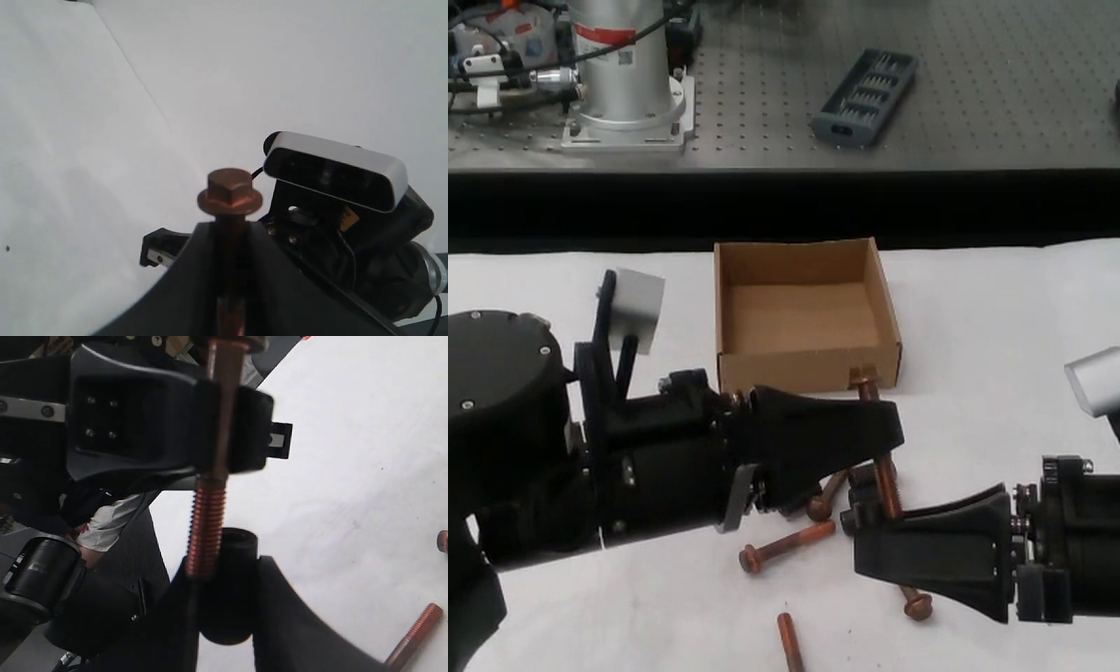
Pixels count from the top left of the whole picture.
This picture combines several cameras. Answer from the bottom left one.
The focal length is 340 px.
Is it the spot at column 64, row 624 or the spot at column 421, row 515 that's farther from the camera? spot at column 64, row 624
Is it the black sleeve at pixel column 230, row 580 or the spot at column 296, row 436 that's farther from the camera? spot at column 296, row 436
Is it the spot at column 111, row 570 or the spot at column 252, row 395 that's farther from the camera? spot at column 111, row 570
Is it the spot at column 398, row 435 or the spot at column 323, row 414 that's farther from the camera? spot at column 323, row 414
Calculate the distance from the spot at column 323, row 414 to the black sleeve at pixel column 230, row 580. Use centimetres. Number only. 39.2
